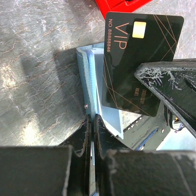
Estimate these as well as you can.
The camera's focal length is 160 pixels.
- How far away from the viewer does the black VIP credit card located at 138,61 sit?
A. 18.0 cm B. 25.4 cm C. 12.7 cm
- C
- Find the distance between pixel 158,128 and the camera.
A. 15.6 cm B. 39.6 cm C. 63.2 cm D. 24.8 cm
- B
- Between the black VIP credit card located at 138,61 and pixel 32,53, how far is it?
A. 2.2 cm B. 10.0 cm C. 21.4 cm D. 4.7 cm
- B
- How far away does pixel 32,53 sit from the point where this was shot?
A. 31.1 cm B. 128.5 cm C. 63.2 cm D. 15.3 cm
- D
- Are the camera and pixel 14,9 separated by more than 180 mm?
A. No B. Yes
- A
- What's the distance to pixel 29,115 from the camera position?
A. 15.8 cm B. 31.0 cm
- A
